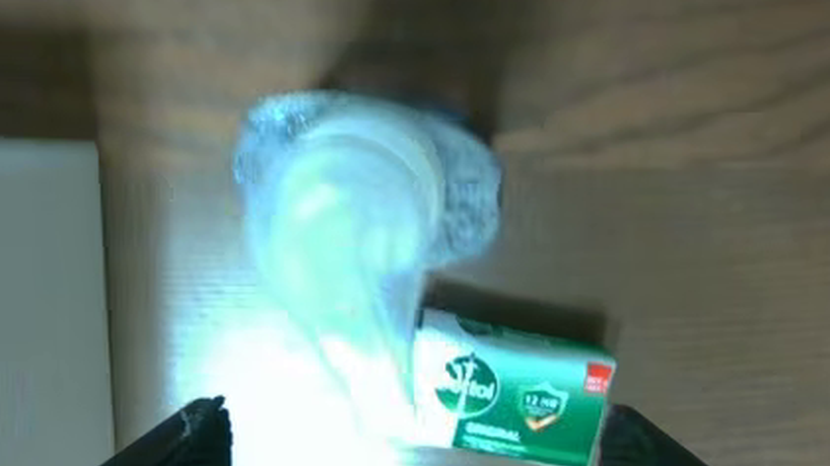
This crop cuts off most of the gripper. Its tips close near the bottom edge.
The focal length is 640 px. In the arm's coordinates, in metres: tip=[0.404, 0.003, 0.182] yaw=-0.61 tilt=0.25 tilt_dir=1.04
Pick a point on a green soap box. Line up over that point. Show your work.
Green soap box: at (513, 391)
Spot straight below the gripper: (419, 221)
Error right in the image ≈ 0.041 m
Error up in the image ≈ -0.070 m
Image right, in the arm's axes = (cos(yaw), sin(yaw)) = (cos(-0.61), sin(-0.61)) = (0.820, -0.573)
Image up, in the arm's axes = (-sin(yaw), cos(yaw)) = (0.573, 0.820)
Move = error right × image right + error up × image up = 0.041 × (0.820, -0.573) + (-0.070) × (0.573, 0.820) = (-0.006, -0.081) m
Target = tip + move = (0.404, 0.003) + (-0.006, -0.081) = (0.398, -0.078) m
Distance to move = √((-0.006)² + (-0.081)²) = 0.081 m
Lined up before the move (within 0.02 m)? 0.081 ≥ 0.02, so no
